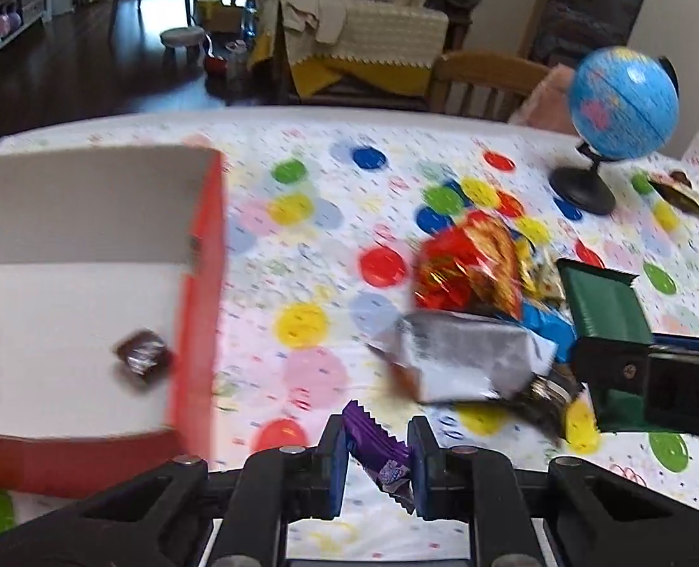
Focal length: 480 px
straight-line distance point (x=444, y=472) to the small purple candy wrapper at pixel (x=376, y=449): 31 millimeters.
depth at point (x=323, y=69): 1928 millimeters.
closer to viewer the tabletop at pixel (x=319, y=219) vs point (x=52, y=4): The tabletop at pixel (x=319, y=219).
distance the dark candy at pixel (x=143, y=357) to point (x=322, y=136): 359 millimeters.
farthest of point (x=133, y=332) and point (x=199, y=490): Point (x=133, y=332).
